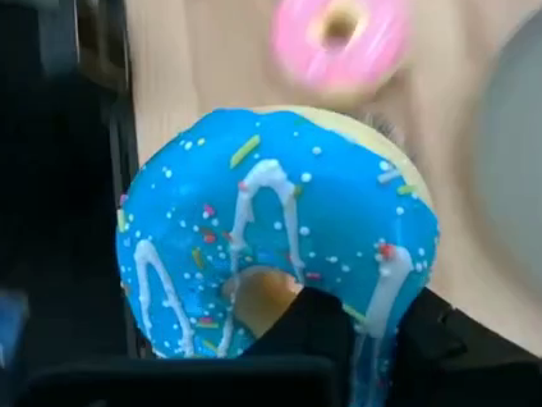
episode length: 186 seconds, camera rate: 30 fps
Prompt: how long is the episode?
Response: the episode is 186 seconds long.

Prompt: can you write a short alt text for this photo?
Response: a toy-like donut held in a black gripper above a light wooden surface, with another donut behind it.

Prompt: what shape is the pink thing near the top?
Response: a round ring with a hole

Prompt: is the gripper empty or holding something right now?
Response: it's holding a donut between its black fingers.

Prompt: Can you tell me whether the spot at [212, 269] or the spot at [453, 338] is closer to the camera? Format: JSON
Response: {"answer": "spot at [453, 338]"}

